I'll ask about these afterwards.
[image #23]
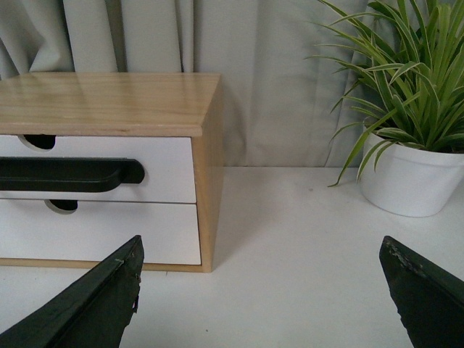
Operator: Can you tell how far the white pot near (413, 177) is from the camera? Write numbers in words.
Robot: eighteen inches
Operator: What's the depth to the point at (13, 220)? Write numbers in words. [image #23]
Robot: fourteen inches
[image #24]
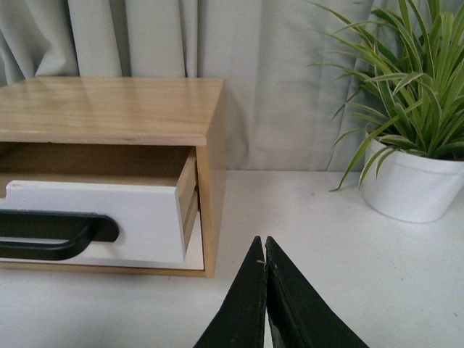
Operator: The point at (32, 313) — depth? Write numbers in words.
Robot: fourteen inches
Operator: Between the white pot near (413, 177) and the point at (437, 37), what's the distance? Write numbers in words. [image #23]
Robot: nine inches
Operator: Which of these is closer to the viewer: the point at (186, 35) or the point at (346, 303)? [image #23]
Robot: the point at (346, 303)
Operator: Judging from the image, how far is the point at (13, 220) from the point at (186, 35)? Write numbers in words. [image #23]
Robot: fifteen inches
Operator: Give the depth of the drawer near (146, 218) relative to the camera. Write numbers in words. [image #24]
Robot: nine inches
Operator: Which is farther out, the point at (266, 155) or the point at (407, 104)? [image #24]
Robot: the point at (266, 155)
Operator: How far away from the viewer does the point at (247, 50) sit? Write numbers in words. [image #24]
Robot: twenty inches
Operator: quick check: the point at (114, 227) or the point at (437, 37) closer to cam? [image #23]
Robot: the point at (114, 227)
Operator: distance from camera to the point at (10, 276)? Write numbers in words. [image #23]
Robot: fifteen inches
